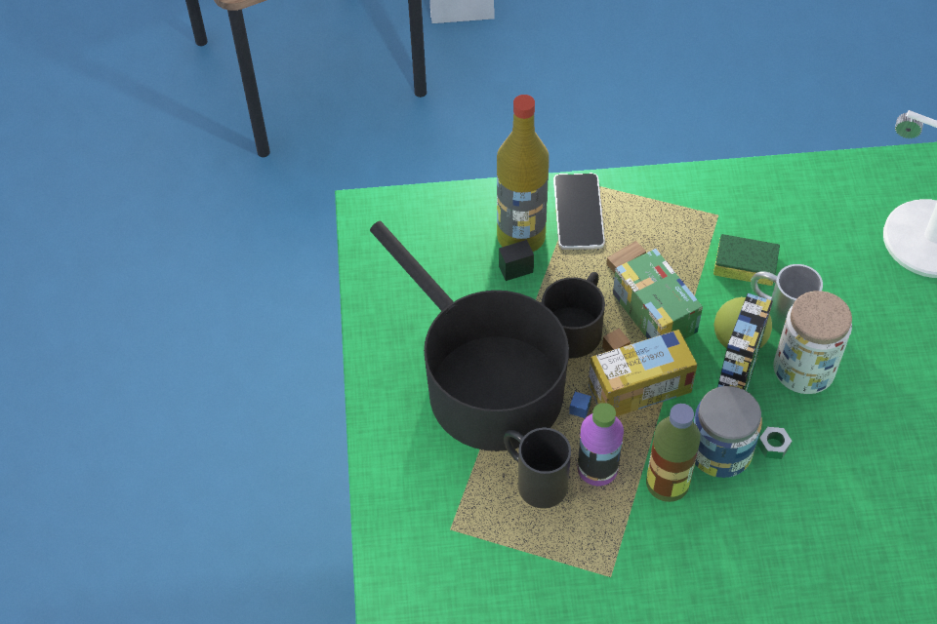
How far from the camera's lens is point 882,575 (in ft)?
6.27

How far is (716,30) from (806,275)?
1.37 m

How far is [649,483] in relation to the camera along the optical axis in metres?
1.97

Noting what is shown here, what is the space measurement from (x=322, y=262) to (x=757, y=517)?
128.2 cm

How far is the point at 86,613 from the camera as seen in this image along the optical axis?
100.08 inches

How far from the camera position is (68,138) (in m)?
3.17

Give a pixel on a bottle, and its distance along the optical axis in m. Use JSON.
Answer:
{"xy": [600, 446], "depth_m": 1.905}

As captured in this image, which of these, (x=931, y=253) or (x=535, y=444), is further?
(x=931, y=253)

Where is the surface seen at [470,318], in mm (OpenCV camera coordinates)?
(4, 9, 2082)

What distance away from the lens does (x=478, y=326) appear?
2103 mm

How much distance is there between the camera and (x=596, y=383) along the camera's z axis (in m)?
2.03

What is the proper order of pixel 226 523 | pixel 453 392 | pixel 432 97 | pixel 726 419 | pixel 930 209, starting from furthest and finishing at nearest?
pixel 432 97 → pixel 226 523 → pixel 930 209 → pixel 453 392 → pixel 726 419

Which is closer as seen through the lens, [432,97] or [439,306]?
[439,306]

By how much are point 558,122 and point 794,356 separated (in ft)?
4.23

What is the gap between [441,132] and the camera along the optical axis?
10.389 ft

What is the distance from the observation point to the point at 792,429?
80.27 inches

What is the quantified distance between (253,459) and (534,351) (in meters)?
0.81

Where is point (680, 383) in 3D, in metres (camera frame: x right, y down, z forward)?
(0.301, 0.102, 2.042)
